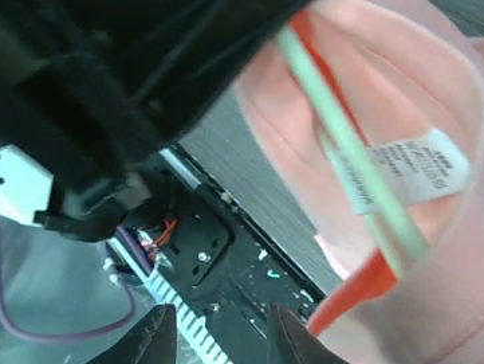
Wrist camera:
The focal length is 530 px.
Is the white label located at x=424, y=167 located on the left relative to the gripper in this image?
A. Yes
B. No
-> B
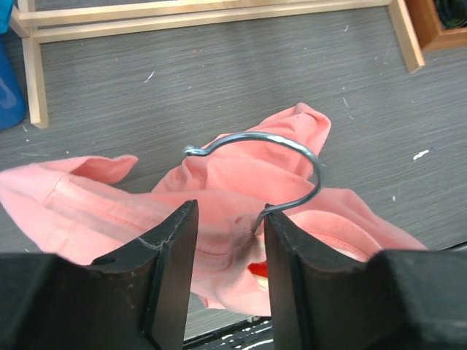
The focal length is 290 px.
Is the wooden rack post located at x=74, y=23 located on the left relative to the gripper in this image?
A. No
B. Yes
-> B
